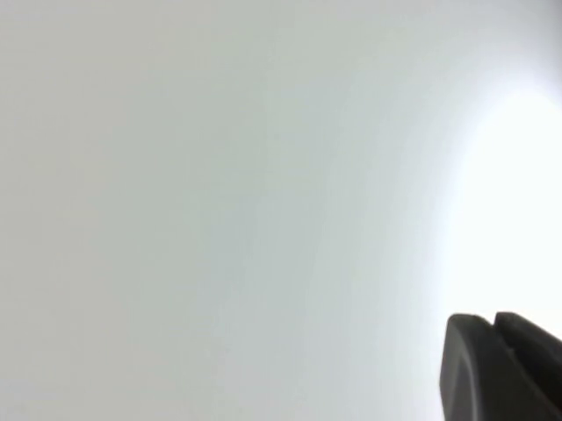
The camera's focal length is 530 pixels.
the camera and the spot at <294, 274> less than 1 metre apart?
Yes
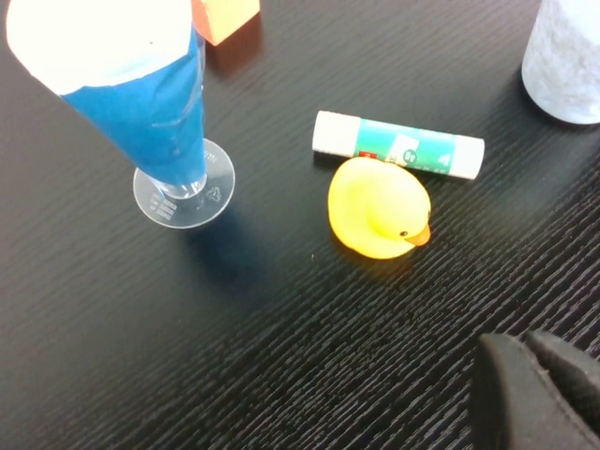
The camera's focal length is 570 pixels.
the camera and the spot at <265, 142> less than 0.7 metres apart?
Yes
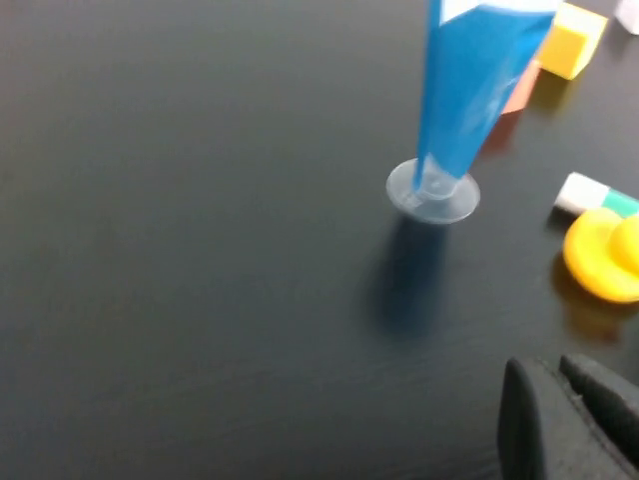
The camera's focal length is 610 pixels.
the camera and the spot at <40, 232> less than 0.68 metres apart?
Yes
